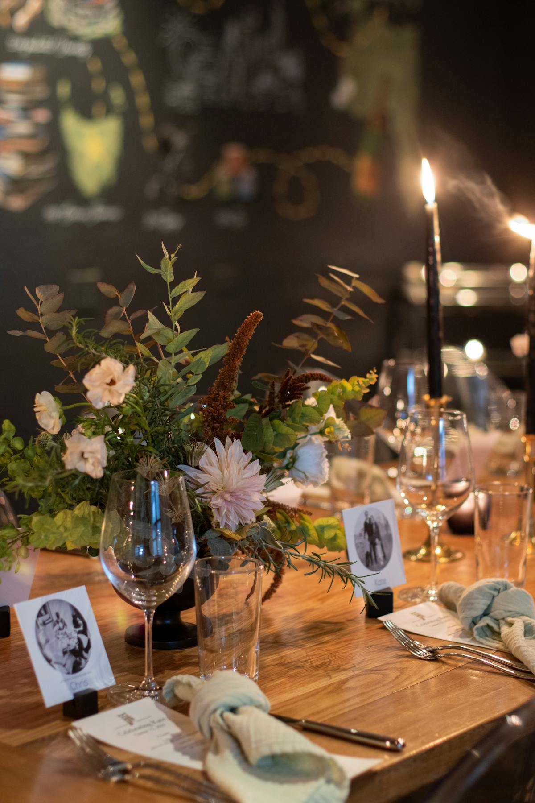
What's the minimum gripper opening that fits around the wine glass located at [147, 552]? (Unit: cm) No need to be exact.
8
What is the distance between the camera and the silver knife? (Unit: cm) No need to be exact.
102
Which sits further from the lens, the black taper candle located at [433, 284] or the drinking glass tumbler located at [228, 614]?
black taper candle
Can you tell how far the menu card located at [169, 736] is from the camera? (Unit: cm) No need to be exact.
102
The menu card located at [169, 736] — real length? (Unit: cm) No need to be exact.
23
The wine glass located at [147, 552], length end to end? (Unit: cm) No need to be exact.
18
